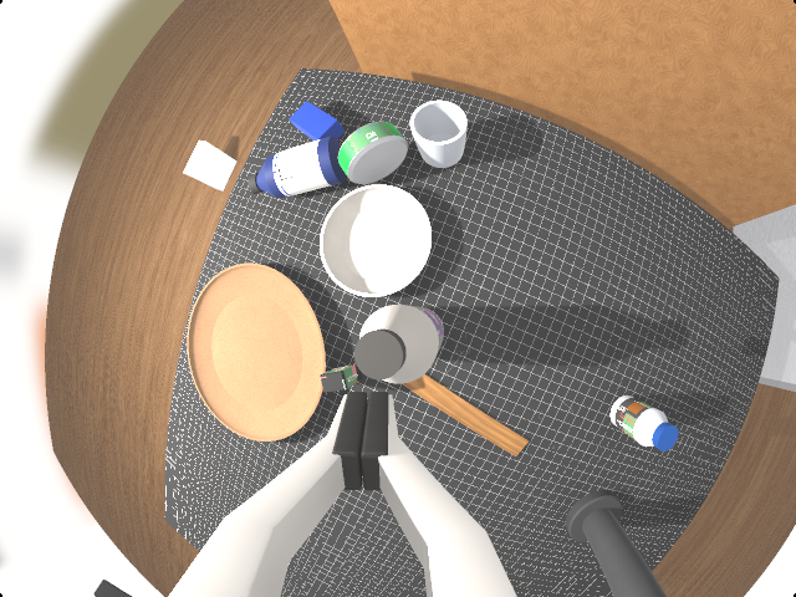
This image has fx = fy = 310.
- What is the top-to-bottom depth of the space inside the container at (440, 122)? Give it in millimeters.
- 65 millimetres
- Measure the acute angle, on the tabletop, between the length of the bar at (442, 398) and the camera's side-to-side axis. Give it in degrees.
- 33 deg
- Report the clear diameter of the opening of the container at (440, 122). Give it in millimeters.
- 58 millimetres
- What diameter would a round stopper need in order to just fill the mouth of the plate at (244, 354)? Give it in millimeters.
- 255 millimetres
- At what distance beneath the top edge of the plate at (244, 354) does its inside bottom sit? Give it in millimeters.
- 19 millimetres
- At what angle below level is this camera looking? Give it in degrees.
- 79 deg
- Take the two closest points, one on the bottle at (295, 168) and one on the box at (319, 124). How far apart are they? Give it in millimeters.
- 8 millimetres
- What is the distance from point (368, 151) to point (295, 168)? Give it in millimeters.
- 104 millimetres
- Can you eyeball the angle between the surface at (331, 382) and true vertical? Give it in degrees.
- 90 deg
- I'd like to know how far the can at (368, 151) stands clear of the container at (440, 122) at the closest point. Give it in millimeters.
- 9 millimetres
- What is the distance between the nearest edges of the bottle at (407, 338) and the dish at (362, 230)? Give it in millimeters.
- 22 millimetres
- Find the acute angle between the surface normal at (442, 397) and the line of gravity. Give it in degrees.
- 0 deg
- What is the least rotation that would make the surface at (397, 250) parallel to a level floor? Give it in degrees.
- 0 deg
